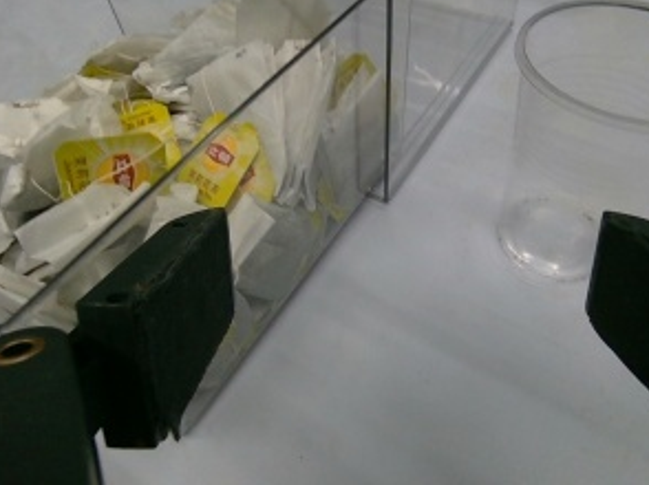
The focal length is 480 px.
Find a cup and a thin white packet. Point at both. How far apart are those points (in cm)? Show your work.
Cup: at (639, 80), depth ≈ 17.6 cm
Thin white packet: at (283, 14), depth ≈ 19.0 cm
Gap in the image plane ≈ 13.7 cm
Depth gap = 19.0 − 17.6 = 1.4 cm
Total distance = √(gap in the image plane² + depth gap²) = √(13.7² + 1.4²) = 13.8 cm
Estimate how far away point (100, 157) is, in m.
0.15
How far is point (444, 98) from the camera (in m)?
0.27
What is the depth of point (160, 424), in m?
0.07
